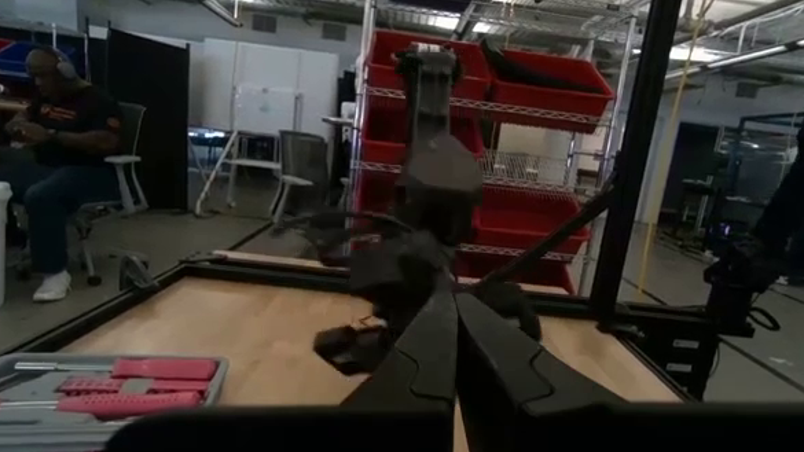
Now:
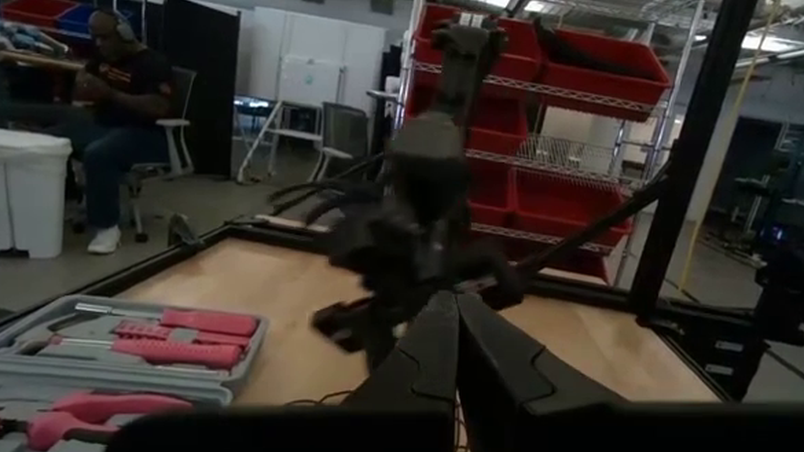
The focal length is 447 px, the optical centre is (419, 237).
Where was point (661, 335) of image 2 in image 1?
[621, 340]
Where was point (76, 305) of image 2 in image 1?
[15, 365]
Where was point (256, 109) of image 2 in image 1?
[211, 139]
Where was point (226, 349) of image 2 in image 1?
[183, 396]
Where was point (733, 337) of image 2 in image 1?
[689, 334]
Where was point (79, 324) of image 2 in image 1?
[19, 385]
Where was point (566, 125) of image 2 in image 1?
[521, 140]
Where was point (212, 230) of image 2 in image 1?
[167, 270]
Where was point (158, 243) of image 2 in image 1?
[112, 286]
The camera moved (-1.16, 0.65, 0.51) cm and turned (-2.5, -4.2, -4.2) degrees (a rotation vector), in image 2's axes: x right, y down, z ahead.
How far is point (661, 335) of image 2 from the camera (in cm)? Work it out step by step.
In image 1: (621, 340)
Lens distortion: small
Corrected for the turn = (621, 340) rotated by (2.5, 4.2, 4.2) degrees = (652, 339)
Disparity in x = 652 - 661 = -9 px, too small to triangulate
Depth by eye ≈ 69.7 cm
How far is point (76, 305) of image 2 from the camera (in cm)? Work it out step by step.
In image 1: (15, 365)
Lens distortion: small
Corrected for the turn = (15, 365) rotated by (2.5, 4.2, 4.2) degrees = (68, 311)
Disparity in x = 68 - 76 = -8 px, too small to triangulate
Depth by eye ≈ 43.6 cm
